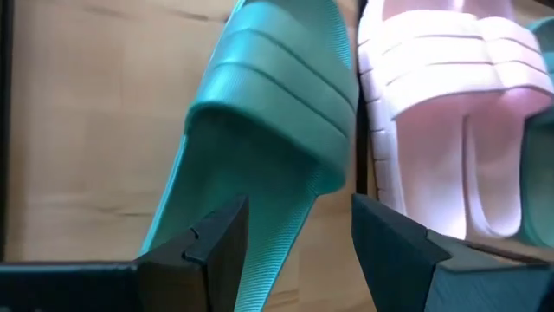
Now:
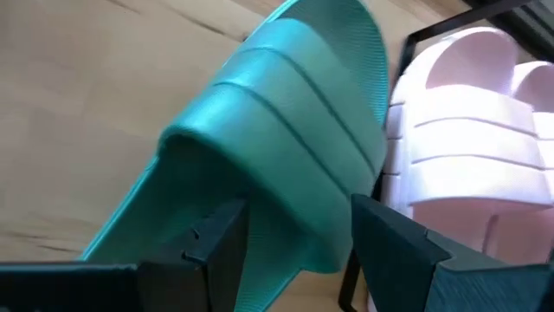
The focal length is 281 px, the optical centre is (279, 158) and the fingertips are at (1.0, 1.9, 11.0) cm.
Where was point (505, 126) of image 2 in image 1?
[454, 36]
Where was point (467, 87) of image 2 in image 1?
[417, 11]
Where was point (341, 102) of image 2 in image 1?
[311, 57]
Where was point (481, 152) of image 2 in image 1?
[439, 60]
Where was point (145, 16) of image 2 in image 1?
[143, 20]
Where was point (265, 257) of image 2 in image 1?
[287, 191]
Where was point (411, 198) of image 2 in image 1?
[392, 113]
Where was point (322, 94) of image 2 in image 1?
[295, 55]
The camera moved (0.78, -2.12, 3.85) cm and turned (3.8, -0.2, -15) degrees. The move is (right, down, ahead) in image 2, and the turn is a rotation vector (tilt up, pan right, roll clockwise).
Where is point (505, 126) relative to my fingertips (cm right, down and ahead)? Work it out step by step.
Match in image 1: (454, 36)
Lens distortion: small
With the camera's turn undone = (454, 36) rotated by (-3.8, 0.2, 15) degrees = (475, 105)
Parallax in x = 475 − 505 = -30 px
Pixels from centre = 475 − 279 = 196 px
Depth = (focal length × move right − pixels from centre × move ahead) / parallax = (281 × 0.78 − 196 × 3.85) / (-30) = (219.18 − 754.6) / (-30) = -535.42 / (-30) = 17.8 cm
Right of the camera ≈ 14.5 cm
Down from the camera ≈ -2.1 cm
Offset = (right, down, depth) − fingertips = (14.5, -2.1, 17.8) − (1.0, 1.9, 11.0) = (13.5, -4.0, 6.8) cm
If I closed now, would that point be between the fingertips? no
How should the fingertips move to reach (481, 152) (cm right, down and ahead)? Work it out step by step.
Match in image 1: (439, 60)
Lens distortion: small
With the camera's turn undone = (439, 60) rotated by (-3.8, 0.2, 15) degrees = (455, 124)
Parallax in y = 124 − 152 = -28 px
Pixels from centre = 124 − 158 = -34 px
Depth = (focal length × move down − pixels from centre × move ahead) / parallax = (281 × (-2.12) − (-34) × 3.85) / (-28) = (-595.72 − (-130.9)) / (-28) = -464.82 / (-28) = 16.6 cm
Right of the camera ≈ 12.1 cm
Down from the camera ≈ -0.4 cm
Offset = (right, down, depth) − fingertips = (12.1, -0.4, 16.6) − (1.0, 1.9, 11.0) = (11.1, -2.3, 5.6) cm
If I closed now, would that point be between the fingertips? no
